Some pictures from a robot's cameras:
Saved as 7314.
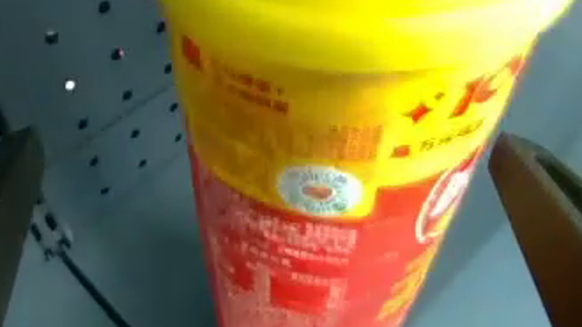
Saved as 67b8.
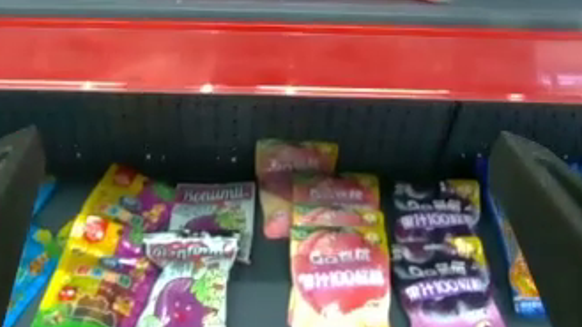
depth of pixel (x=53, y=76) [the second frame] 322 millimeters, roughly.
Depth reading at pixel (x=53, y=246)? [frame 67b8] About 678 millimeters from the camera.
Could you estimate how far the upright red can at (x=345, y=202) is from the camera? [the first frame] Roughly 114 millimeters from the viewpoint.
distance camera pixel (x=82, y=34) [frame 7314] I'd say 233 millimeters.
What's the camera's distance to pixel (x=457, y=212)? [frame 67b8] Around 765 millimeters.
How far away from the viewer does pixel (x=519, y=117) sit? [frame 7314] That's 355 millimeters.
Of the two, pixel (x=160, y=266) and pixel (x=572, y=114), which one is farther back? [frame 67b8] That's pixel (x=572, y=114).
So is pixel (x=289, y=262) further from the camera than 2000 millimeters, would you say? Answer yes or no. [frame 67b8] no
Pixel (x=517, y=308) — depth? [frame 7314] Roughly 278 millimeters from the viewpoint.
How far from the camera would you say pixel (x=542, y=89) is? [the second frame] 345 millimeters, roughly.
